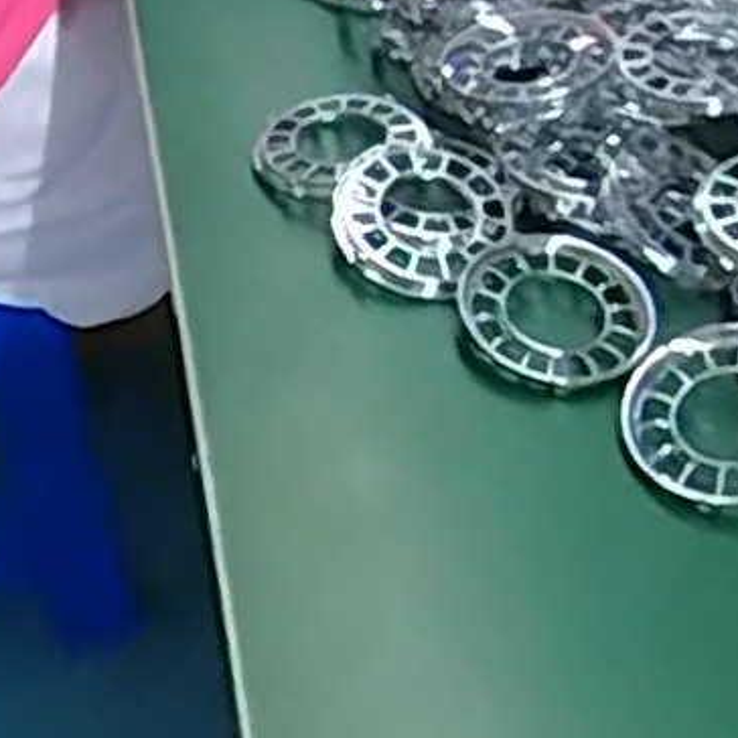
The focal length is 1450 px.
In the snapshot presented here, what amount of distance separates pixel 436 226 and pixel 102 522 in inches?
30.95

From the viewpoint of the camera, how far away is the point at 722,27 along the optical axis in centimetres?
53.0

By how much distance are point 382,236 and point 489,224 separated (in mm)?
36

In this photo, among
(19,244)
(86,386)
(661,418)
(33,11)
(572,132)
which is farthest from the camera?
(86,386)

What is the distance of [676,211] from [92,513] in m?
0.820

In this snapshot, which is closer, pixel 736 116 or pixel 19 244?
pixel 736 116

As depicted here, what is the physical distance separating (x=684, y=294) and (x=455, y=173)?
84 millimetres

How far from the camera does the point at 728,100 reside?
0.489m

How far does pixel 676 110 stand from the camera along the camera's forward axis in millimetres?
486

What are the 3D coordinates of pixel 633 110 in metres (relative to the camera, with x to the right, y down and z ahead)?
(0.089, -0.087, 0.489)

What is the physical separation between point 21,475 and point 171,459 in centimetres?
13.6

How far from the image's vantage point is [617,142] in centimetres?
47.4

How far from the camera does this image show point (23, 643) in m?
1.194

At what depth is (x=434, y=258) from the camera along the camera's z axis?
44.9 centimetres

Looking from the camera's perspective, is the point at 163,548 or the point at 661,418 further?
the point at 163,548

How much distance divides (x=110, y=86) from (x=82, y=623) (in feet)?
1.729

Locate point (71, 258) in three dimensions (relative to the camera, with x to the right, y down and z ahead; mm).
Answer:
(-184, -68, 904)

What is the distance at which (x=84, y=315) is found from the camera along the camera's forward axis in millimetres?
972

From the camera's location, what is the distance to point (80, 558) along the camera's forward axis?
1196 millimetres

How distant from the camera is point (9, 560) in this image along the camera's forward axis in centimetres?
119.8

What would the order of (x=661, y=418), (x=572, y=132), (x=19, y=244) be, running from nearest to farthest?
(x=661, y=418) < (x=572, y=132) < (x=19, y=244)

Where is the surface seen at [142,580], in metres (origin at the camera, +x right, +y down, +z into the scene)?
(-0.188, 0.176, 1.199)

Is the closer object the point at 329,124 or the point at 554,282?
the point at 554,282
